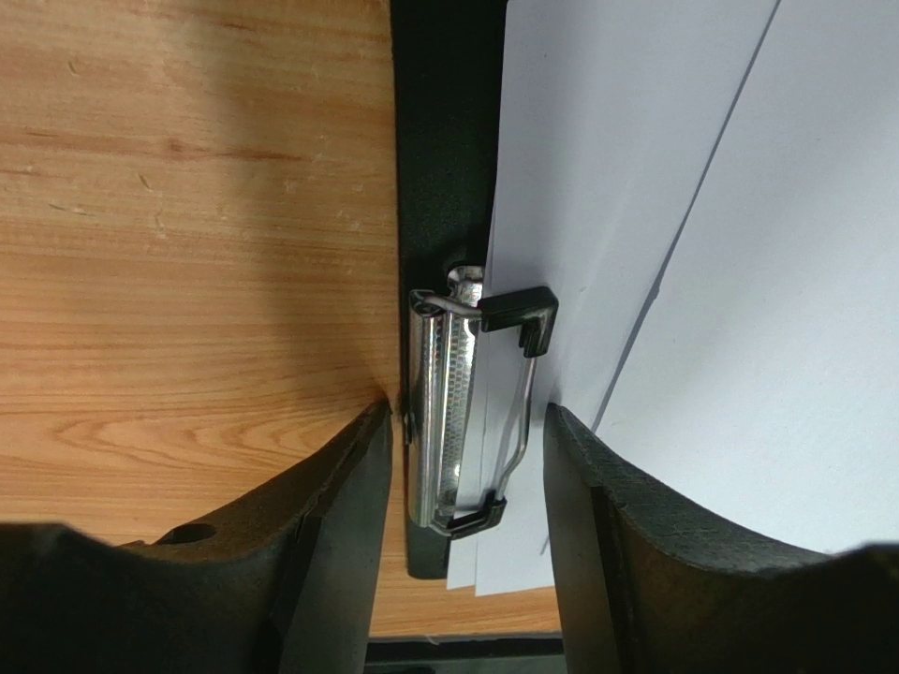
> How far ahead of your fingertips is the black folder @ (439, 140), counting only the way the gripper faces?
0.2 inches.
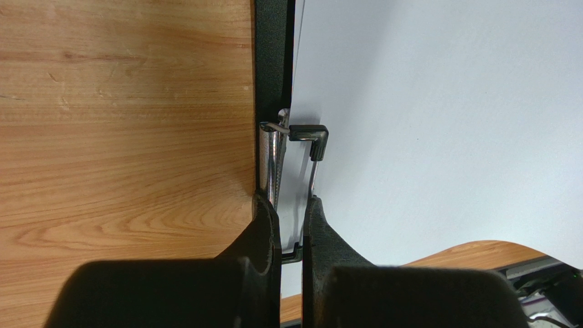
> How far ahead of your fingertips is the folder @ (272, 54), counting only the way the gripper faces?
0.7 inches.
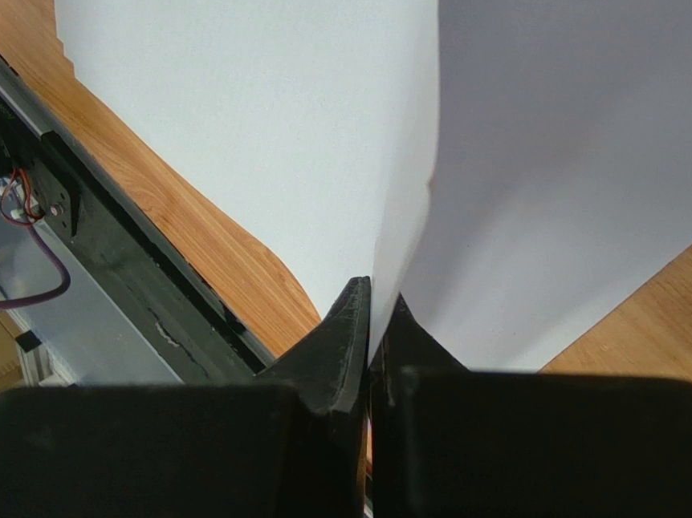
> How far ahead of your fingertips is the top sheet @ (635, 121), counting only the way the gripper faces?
1.1 inches.
